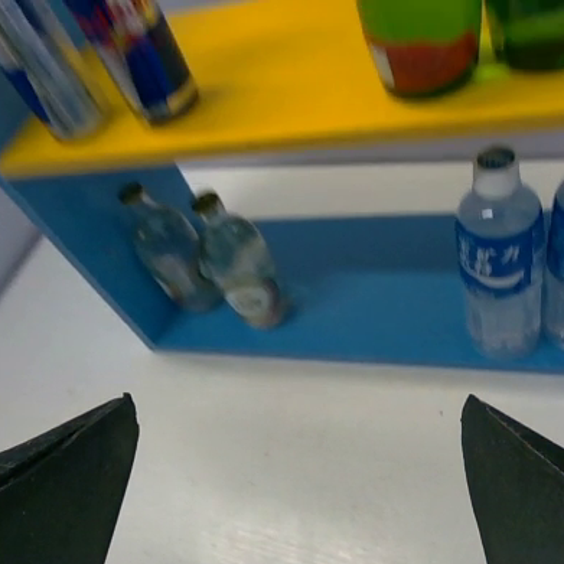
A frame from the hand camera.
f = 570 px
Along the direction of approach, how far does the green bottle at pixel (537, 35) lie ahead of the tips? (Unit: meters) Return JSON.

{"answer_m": 0.241}

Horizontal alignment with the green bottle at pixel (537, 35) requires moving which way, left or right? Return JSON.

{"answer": "right"}

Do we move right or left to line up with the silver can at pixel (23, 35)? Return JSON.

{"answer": "left"}

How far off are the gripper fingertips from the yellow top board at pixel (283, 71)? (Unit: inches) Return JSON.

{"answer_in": 13.0}

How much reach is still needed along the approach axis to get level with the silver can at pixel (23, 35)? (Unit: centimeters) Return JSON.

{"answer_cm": 30.9}

